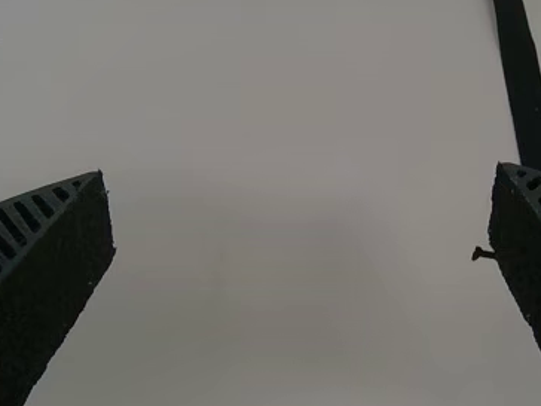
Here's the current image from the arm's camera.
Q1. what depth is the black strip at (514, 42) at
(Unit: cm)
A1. 39 centimetres

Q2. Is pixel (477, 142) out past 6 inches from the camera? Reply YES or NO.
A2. YES

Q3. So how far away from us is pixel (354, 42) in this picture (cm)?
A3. 40 centimetres

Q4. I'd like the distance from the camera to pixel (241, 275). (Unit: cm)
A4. 31 centimetres

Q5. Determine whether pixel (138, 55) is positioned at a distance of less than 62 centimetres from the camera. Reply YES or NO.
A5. YES

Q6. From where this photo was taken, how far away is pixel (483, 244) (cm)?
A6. 30 centimetres

